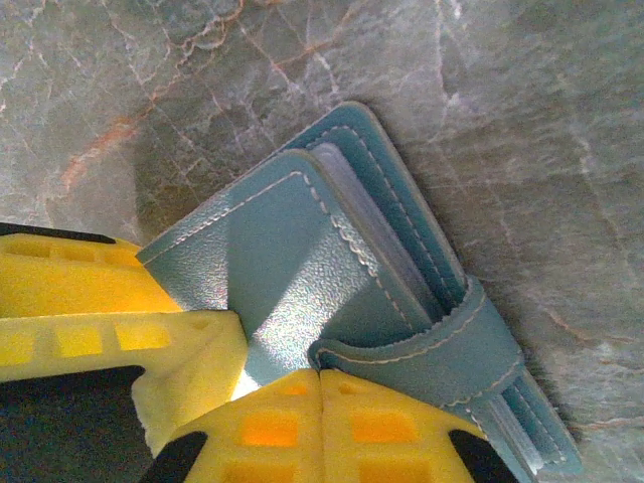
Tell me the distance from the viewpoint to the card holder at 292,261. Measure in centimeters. around 8.2 cm
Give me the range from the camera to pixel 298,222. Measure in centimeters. around 7.7 cm
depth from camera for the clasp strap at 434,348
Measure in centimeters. around 7.5 cm
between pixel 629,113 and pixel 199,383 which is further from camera pixel 199,383
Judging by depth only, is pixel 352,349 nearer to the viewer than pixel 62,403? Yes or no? no
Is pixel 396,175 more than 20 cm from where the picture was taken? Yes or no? no
